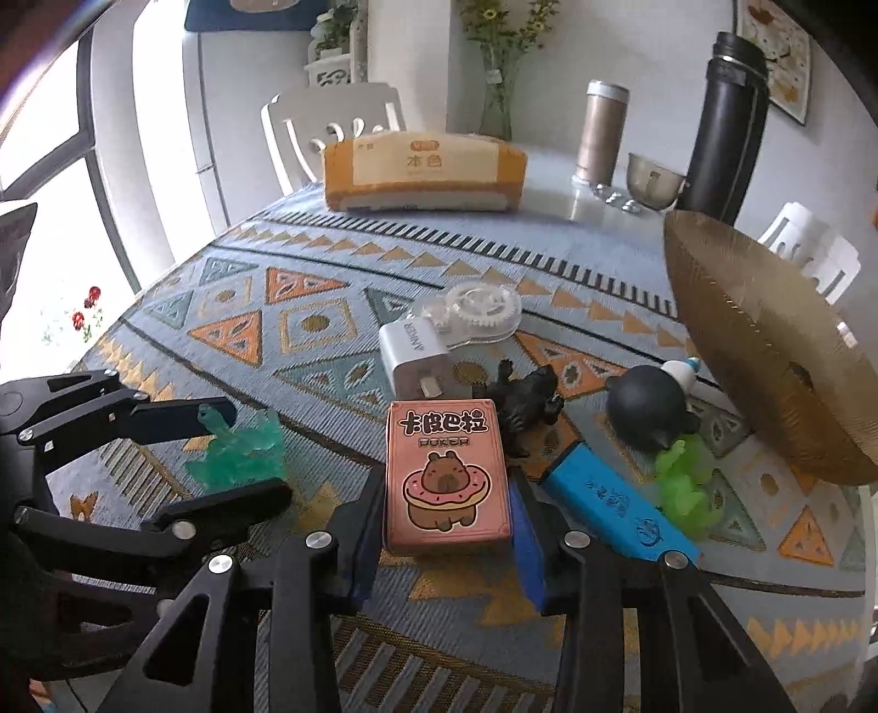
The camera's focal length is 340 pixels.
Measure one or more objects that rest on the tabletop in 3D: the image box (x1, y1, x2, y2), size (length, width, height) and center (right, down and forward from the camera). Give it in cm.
- bright green toy figure: [655, 436, 722, 540]; [4.5, 3.8, 2.5]; [10.8, 5.5, 10.8] cm
- black round toy: [605, 365, 700, 453]; [4.4, 2.7, 3.3]; [9.1, 2.6, 13.0] cm

